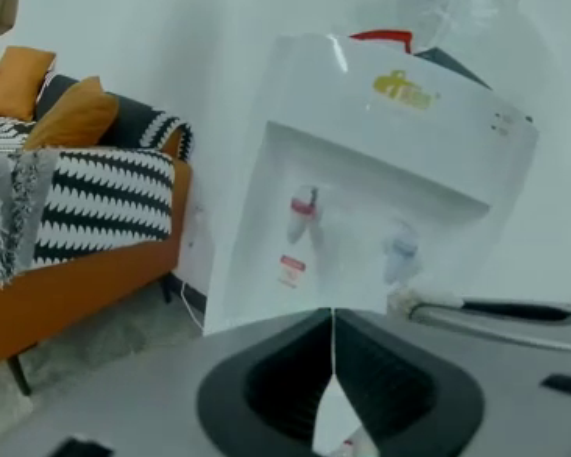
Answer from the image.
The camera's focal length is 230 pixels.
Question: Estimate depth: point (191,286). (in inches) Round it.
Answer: 33 inches

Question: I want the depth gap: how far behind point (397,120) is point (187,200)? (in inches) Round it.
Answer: 22 inches

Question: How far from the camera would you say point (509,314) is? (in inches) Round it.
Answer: 4 inches

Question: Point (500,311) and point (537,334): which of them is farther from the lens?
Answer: Point (500,311)

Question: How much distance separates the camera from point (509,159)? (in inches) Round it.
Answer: 6 inches

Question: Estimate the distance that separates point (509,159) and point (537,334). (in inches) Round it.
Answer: 7 inches

